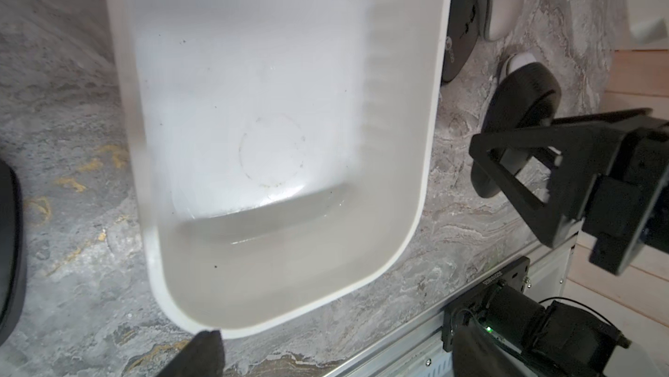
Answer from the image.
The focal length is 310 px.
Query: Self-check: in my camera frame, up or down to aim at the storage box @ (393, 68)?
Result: Up.
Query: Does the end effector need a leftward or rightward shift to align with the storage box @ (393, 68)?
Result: Right.
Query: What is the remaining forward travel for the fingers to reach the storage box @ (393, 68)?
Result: 15.3 centimetres.
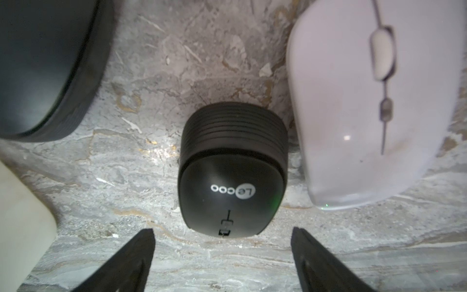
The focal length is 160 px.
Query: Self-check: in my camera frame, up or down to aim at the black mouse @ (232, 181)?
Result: Up.
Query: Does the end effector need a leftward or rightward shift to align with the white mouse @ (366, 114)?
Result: Right.
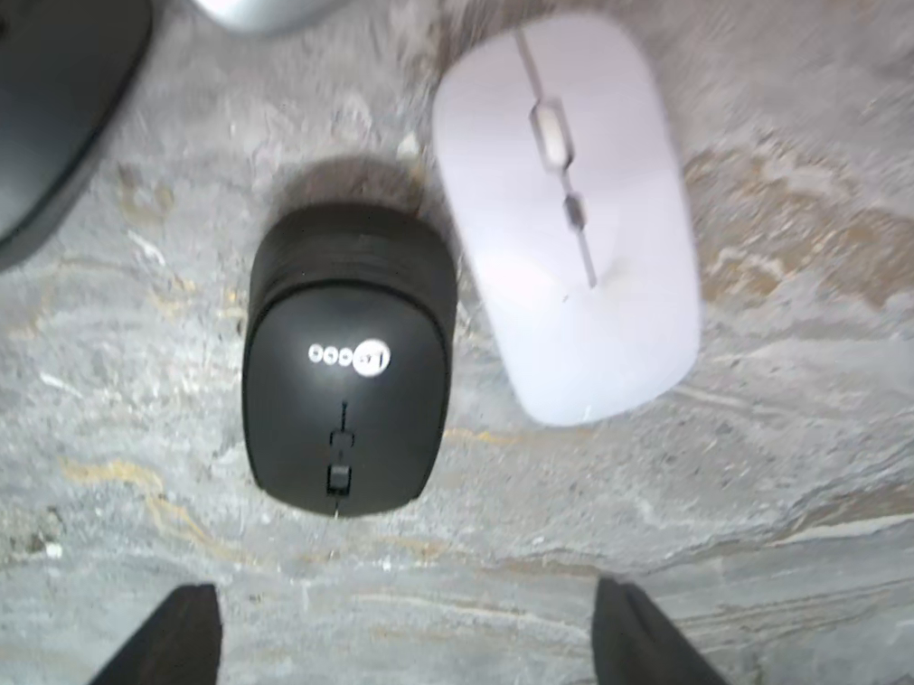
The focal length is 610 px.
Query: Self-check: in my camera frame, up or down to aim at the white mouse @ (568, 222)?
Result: Up.
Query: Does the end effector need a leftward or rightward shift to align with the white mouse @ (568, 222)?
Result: Right.
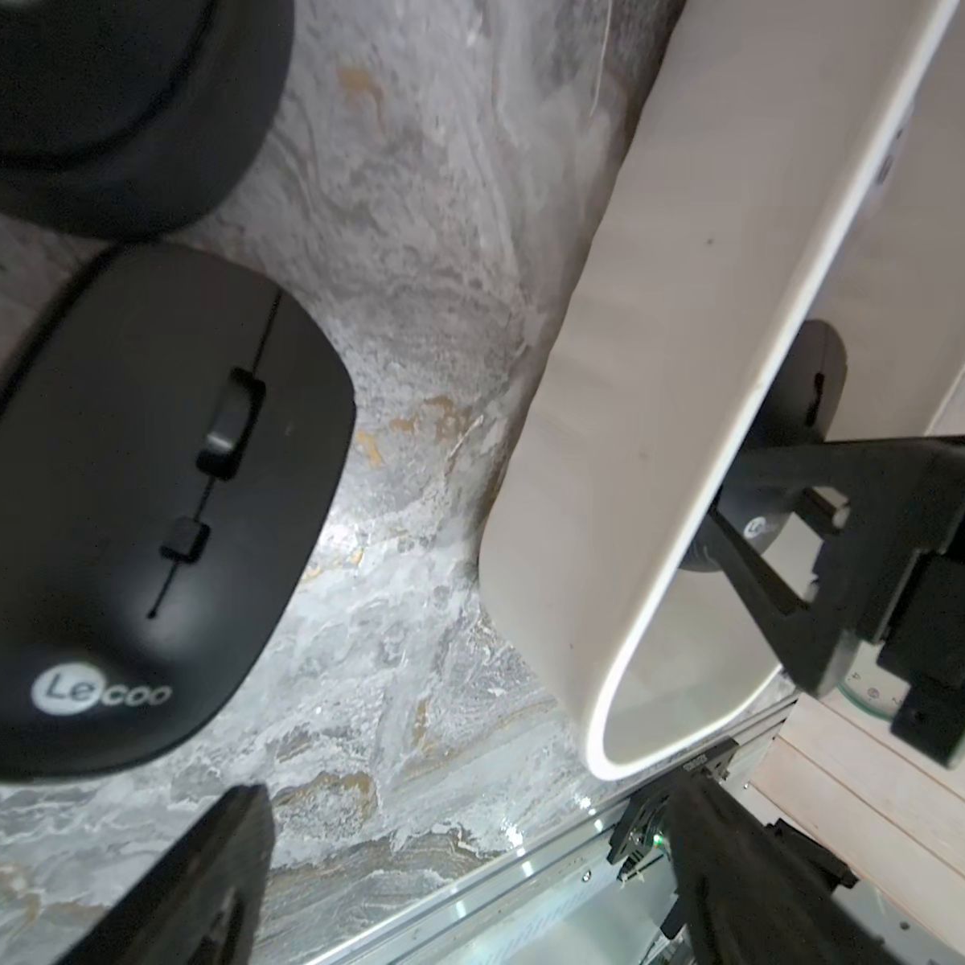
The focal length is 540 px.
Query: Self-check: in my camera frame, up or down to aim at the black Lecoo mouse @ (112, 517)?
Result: Up.
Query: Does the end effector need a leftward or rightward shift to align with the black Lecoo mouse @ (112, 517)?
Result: Left.
